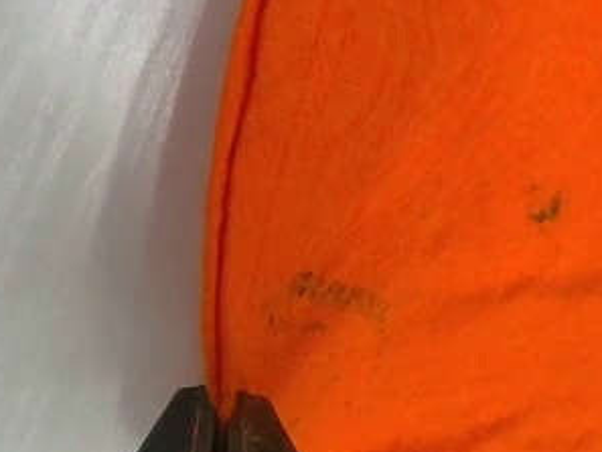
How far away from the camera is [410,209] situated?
0.165 m

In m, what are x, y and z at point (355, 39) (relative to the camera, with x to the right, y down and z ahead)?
(0.009, -0.032, 0.156)

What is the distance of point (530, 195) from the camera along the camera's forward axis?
174 mm

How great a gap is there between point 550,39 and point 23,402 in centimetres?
11.7

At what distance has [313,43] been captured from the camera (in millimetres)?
154

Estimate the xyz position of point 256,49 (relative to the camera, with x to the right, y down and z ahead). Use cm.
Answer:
(-0.8, -2.9, 15.1)

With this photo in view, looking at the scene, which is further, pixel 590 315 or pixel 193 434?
pixel 590 315

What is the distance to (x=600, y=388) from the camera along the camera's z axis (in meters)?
0.191

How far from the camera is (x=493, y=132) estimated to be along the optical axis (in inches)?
6.62

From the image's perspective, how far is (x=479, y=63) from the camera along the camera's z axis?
0.537ft

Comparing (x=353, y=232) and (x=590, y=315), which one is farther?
(x=590, y=315)

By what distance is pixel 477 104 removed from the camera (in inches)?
6.51

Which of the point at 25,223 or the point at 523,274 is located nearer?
the point at 25,223

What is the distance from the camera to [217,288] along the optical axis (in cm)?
15.8

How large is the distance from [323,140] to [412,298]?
1.40 inches

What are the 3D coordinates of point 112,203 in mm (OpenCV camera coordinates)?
(-33, -4, 149)

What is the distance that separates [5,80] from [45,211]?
22 mm

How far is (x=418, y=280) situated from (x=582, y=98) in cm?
4.7

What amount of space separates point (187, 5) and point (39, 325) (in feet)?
0.196

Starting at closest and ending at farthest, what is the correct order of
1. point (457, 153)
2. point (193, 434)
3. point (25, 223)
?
point (193, 434)
point (25, 223)
point (457, 153)

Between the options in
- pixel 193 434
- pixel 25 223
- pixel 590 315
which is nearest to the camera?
pixel 193 434

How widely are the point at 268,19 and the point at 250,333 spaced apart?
5.5 centimetres

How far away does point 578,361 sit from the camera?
187 millimetres
